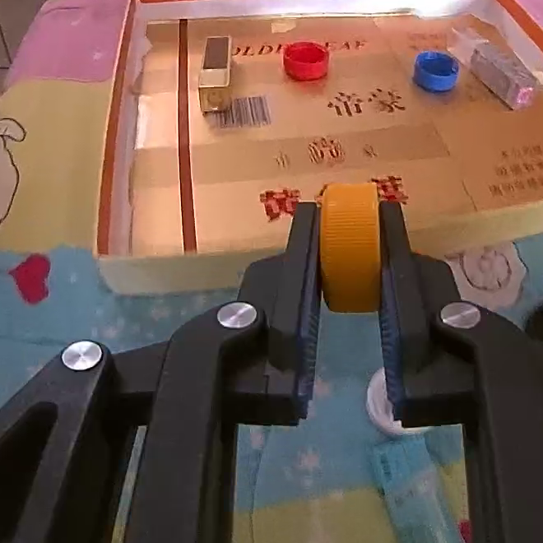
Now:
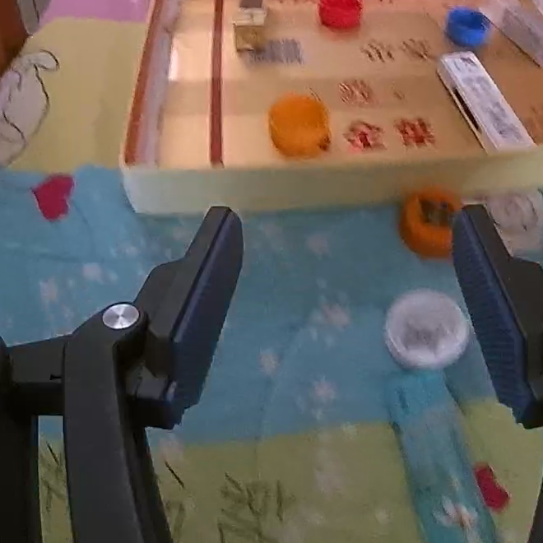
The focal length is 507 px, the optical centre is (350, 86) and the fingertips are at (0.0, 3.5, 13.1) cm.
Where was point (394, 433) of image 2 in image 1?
[379, 497]
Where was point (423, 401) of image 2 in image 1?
[406, 467]
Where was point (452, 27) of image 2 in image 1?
[421, 73]
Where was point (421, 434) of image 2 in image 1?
[406, 498]
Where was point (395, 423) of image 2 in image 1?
[380, 488]
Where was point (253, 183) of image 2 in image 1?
[226, 262]
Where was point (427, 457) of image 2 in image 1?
[413, 518]
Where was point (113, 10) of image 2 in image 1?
[77, 69]
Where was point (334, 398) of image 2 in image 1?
[320, 468]
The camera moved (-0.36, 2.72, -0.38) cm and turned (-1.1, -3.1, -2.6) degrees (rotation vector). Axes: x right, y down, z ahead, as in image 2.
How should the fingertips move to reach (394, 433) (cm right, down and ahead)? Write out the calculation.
In image 1: (379, 497)
Lens distortion: too large to triangulate
Depth ≈ 14.9 cm
Right of the camera ≈ 1.6 cm
Down from the camera ≈ 12.4 cm
Offset = (right, down, depth) - fingertips = (1.6, 12.4, 14.9) - (0.0, 3.5, 13.1) = (1.6, 8.9, 1.8) cm
Would the fingertips close on that exact spot? no
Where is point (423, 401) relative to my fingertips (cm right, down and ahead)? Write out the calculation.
In image 1: (406, 467)
Lens distortion: too large to triangulate
Depth ≈ 15.1 cm
Right of the camera ≈ 2.6 cm
Down from the camera ≈ 11.0 cm
Offset = (right, down, depth) - fingertips = (2.6, 11.0, 15.1) - (0.0, 3.5, 13.1) = (2.6, 7.5, 2.0) cm
Would the fingertips close on that exact spot? no
